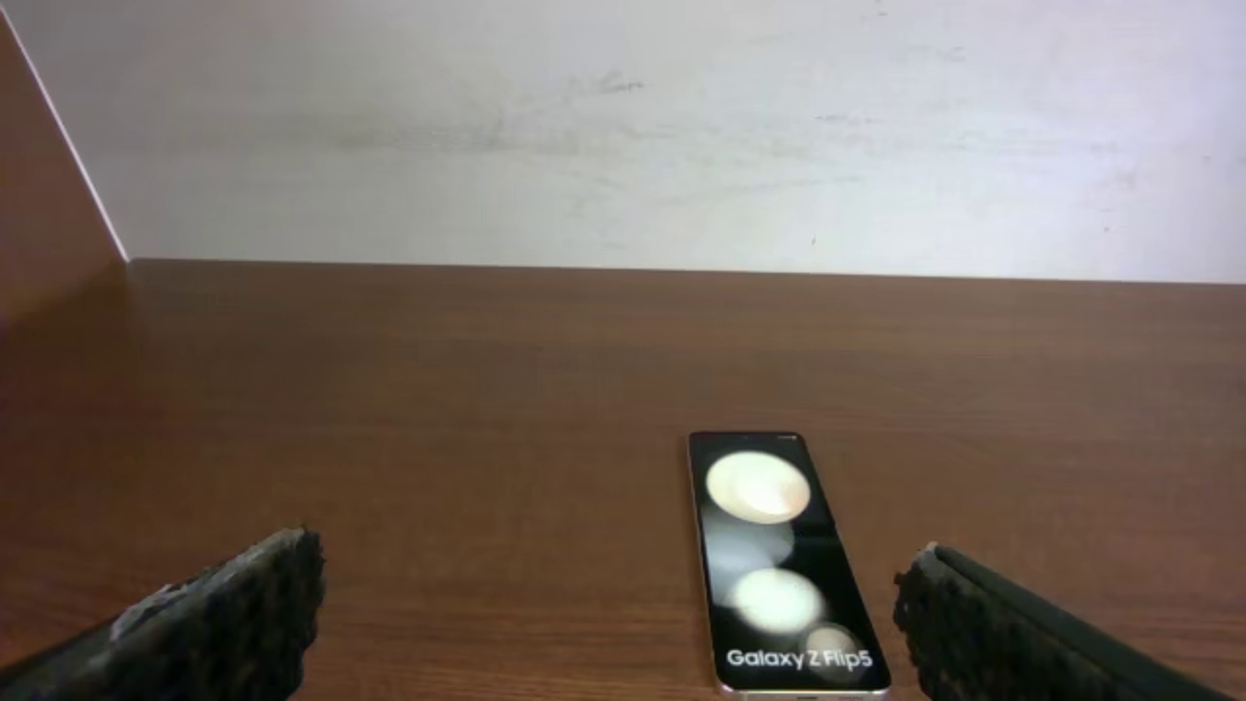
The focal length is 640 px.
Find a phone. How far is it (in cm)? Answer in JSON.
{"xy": [793, 641], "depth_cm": 26.4}
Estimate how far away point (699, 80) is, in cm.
53.2
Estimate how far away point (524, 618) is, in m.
0.280
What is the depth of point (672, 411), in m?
0.415
